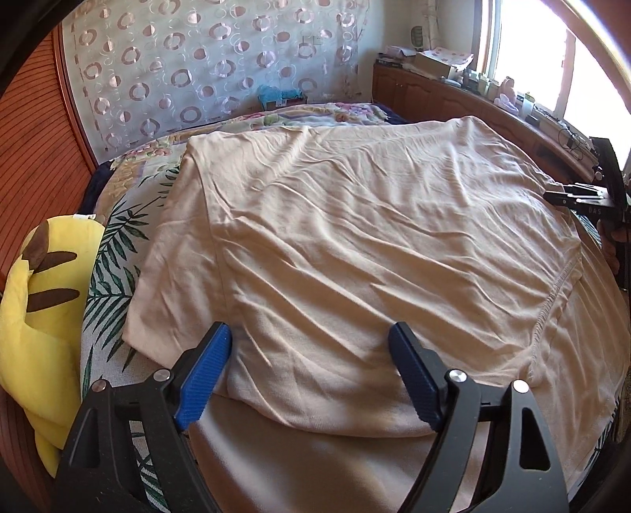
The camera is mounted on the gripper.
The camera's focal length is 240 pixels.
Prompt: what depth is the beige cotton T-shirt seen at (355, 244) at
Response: It's roughly 14.4cm from the lens.

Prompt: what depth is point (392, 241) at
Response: It's roughly 14.8cm from the lens.

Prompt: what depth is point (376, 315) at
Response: It's roughly 11.5cm from the lens.

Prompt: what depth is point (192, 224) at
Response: It's roughly 14.8cm from the lens.

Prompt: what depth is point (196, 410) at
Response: It's roughly 6.9cm from the lens.

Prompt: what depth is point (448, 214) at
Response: It's roughly 16.8cm from the lens.

